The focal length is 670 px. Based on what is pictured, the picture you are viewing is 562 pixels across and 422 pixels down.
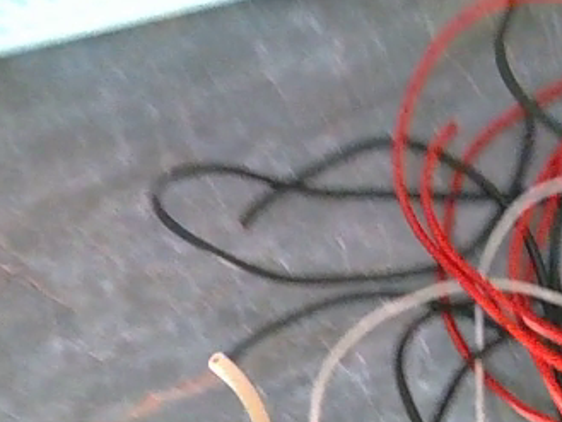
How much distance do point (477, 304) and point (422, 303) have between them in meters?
0.021

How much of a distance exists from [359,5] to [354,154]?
0.199ft

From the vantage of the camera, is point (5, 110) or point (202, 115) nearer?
point (202, 115)

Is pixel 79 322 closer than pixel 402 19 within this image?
No

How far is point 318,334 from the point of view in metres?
0.256

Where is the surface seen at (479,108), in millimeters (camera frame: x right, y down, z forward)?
(72, -37, 247)

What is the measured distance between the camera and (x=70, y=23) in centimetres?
31.3

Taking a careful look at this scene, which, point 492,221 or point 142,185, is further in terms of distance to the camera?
point 142,185

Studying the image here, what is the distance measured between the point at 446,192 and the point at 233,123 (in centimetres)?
9.7

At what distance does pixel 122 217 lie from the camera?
30.4 cm

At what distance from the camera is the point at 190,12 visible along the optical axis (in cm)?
30.8

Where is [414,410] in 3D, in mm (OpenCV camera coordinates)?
(48, 71, 232)

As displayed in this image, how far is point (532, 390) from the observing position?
0.725 ft

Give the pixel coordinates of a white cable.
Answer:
(258, 421)

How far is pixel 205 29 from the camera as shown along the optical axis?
30.3 cm

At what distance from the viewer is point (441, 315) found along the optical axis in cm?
23.7

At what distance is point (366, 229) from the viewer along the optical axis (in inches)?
10.08

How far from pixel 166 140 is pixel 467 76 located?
0.430ft
